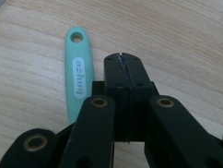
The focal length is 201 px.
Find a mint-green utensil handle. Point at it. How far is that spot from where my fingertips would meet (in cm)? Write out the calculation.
Where the fingertips would meet: at (119, 68), depth ≈ 11.2 cm
Mint-green utensil handle: at (78, 71), depth ≈ 11.9 cm
Ahead = object depth - fingertip depth = 11.9 - 11.2 = 0.7 cm
Right of the fingertips ≈ -2.4 cm
Down from the fingertips ≈ 0.2 cm
Total distance = √(ahead² + right² + down²) = √(0.7² + (-2.4)² + 0.2²) = 2.5 cm
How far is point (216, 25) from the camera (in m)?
0.148
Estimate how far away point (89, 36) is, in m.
0.137
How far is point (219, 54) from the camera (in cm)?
14.0
